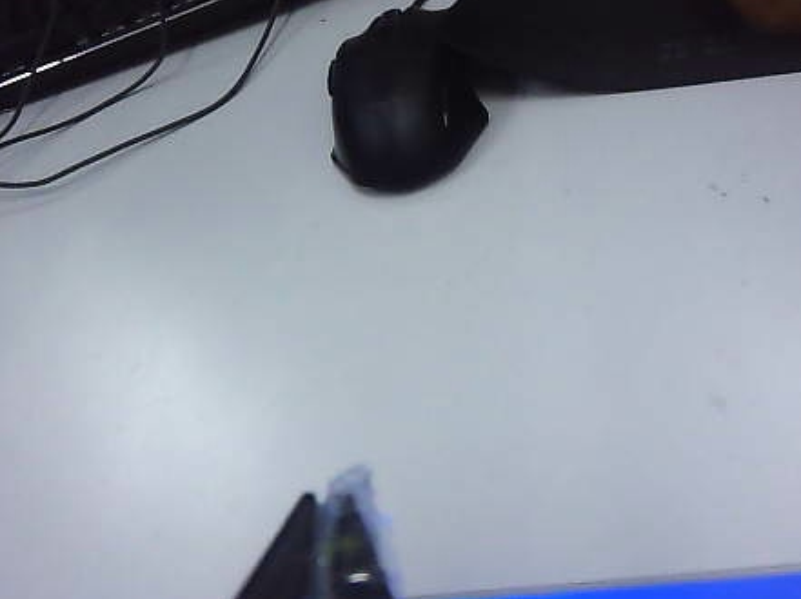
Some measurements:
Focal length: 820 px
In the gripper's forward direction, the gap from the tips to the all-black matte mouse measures 24 centimetres.
